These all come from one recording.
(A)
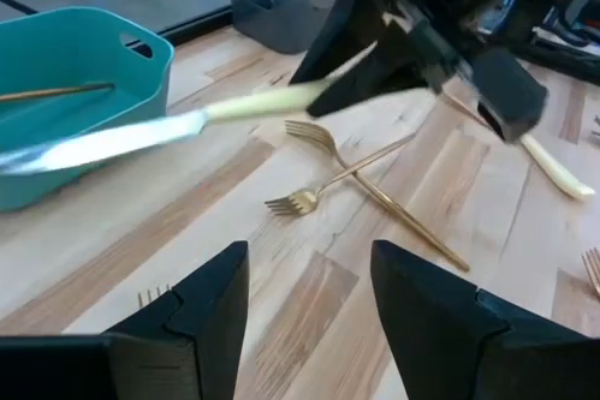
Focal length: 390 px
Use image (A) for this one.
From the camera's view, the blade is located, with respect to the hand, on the left.
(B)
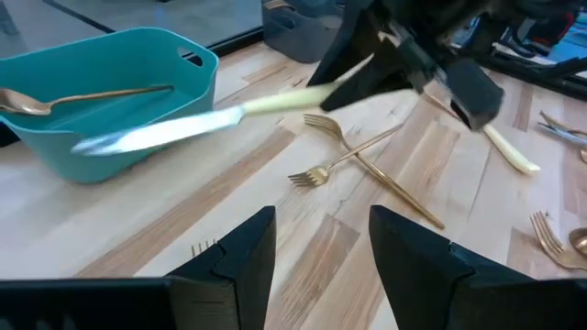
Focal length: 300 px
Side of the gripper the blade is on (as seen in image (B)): left
